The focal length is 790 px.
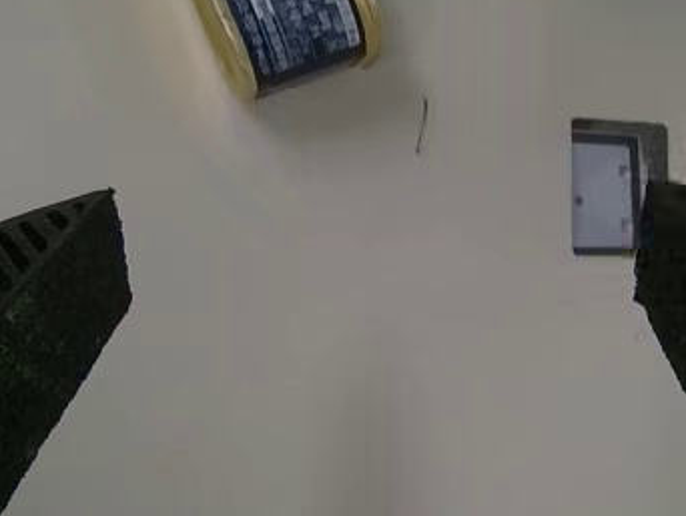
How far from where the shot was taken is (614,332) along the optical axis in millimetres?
343

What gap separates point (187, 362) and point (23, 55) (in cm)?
12.6

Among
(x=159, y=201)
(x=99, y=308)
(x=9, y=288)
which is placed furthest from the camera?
(x=159, y=201)

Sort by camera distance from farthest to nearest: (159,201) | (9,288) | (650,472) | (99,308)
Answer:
(650,472) → (159,201) → (99,308) → (9,288)

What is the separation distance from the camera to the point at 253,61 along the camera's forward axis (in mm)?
262

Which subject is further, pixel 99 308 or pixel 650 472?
pixel 650 472

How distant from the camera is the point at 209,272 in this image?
1.009 feet

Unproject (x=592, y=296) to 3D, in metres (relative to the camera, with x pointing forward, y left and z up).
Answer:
(0.341, -0.111, -0.017)

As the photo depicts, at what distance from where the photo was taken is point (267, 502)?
313mm

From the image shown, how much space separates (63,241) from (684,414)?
31.9 centimetres

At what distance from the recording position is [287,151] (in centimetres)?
31.3

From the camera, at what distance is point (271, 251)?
31.2 cm

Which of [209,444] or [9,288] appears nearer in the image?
[9,288]

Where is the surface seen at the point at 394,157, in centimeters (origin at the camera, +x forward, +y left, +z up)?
(32.2, -2.1, 4.1)

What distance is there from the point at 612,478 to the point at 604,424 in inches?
0.95

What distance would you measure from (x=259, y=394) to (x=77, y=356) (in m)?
0.20

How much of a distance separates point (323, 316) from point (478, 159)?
9.2 cm

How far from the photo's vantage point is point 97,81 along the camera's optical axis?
0.973ft

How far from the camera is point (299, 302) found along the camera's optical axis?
314 millimetres

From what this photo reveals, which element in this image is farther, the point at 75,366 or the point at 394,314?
the point at 394,314

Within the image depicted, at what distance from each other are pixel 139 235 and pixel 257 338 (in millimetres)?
59

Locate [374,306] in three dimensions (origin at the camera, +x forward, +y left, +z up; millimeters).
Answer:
(318, -13, -19)

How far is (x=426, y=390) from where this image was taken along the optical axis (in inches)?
12.69
